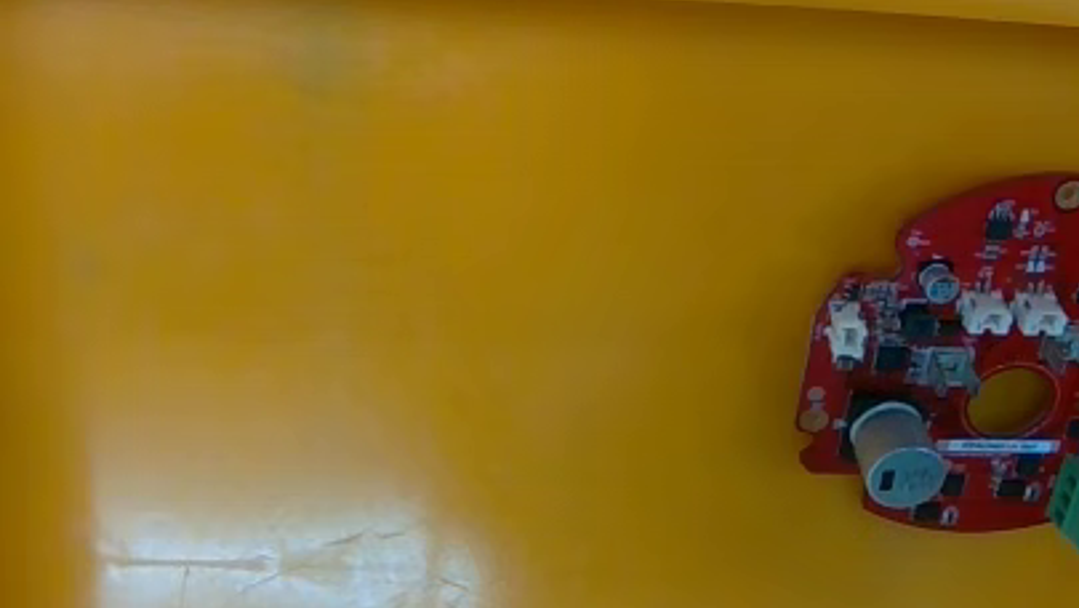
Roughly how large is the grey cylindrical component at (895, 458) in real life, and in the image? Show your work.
Actual span ~ 2.1 cm
Edges: (869, 408), (919, 502)
Span in the image = sqrt((919 - 869)**2 + (502 - 408)**2) = 106 px
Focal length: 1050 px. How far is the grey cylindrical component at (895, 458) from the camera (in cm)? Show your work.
Distance = focal length * actual span / span in the image = 1050 * 2.1 / 106 = 20.8 cm
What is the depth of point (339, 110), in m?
0.20
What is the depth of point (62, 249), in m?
0.20
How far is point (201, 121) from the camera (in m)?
0.20
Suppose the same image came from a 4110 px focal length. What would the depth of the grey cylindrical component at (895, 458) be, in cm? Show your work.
Distance = focal length * actual span / span in the image = 4110 * 2.1 / 106 = 81.4 cm
